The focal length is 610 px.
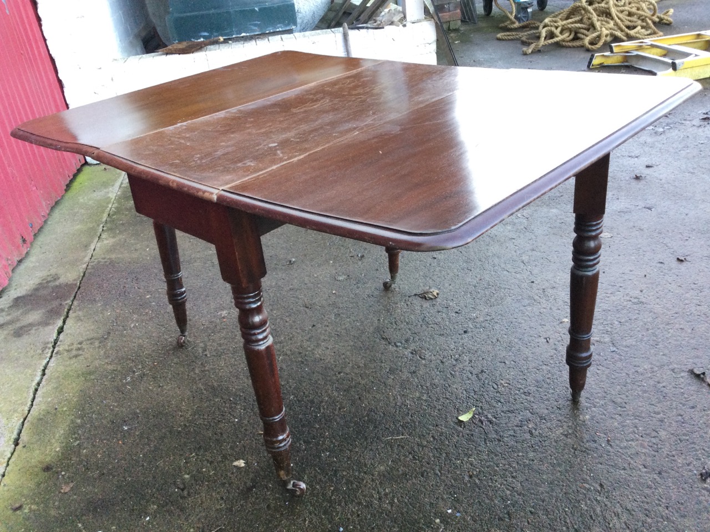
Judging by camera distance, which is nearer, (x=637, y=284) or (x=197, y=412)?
(x=197, y=412)

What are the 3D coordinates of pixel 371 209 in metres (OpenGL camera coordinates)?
(0.03, 0.10, -1.01)

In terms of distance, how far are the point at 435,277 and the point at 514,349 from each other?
0.60 m

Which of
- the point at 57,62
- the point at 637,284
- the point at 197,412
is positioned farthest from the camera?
the point at 57,62

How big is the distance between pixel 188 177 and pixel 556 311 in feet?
5.31

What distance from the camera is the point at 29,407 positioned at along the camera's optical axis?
2.09m

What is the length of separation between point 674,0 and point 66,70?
283 inches

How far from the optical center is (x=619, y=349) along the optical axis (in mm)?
2113

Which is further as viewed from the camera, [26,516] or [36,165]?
[36,165]

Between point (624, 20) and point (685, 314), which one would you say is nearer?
point (685, 314)

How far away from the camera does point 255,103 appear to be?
6.09 ft

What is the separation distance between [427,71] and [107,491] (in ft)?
5.23

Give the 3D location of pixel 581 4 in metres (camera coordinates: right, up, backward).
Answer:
(2.28, 2.63, -6.10)

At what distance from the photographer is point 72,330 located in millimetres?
2521

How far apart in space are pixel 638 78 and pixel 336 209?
0.94 metres

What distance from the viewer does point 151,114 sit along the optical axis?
72.2 inches

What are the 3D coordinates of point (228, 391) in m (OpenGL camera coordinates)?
(-0.44, -0.44, -2.10)

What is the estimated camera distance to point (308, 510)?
1626mm

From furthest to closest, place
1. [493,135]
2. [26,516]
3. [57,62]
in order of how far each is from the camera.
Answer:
1. [57,62]
2. [26,516]
3. [493,135]

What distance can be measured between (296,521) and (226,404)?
56 centimetres

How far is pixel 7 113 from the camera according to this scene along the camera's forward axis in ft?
10.5

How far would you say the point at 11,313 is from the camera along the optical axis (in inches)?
105

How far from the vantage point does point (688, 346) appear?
209 cm
